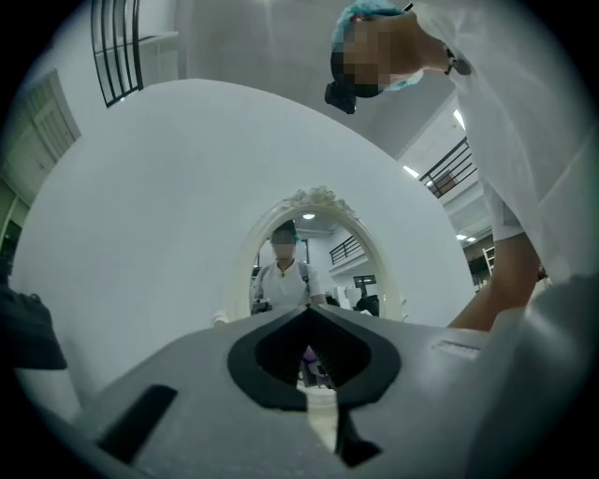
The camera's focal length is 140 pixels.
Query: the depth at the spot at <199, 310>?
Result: 27.0 cm.
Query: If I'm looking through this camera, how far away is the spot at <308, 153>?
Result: 65.1 cm.
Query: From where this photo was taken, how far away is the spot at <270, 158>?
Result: 55.0 cm.
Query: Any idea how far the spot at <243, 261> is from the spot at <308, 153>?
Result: 59.7 cm.
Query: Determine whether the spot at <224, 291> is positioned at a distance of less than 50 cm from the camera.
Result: Yep.
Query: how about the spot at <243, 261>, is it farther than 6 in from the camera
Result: Yep.
